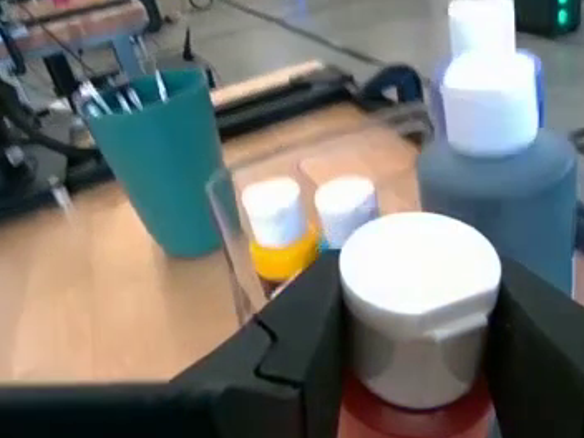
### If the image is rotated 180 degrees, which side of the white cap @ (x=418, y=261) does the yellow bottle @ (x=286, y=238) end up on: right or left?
right

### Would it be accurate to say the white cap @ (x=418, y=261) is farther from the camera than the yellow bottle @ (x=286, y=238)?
no

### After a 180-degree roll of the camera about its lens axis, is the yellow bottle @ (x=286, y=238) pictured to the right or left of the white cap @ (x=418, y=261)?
right

